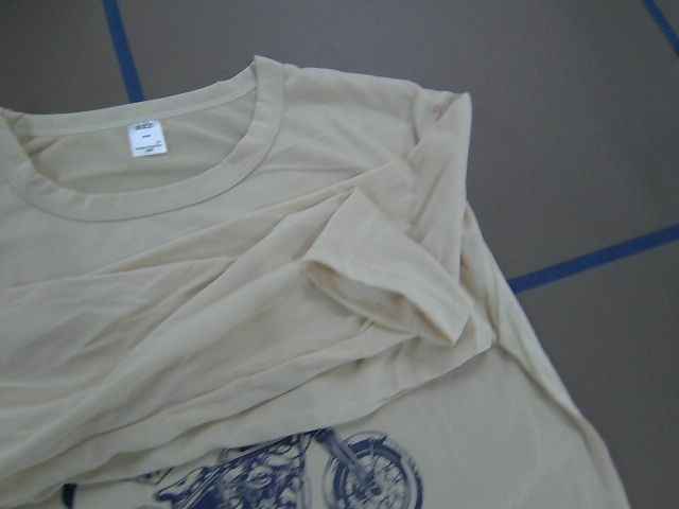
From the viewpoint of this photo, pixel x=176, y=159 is 316mm away.
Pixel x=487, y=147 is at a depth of 337mm.
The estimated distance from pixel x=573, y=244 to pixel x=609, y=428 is 113mm.
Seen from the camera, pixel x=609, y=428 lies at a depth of 285mm.
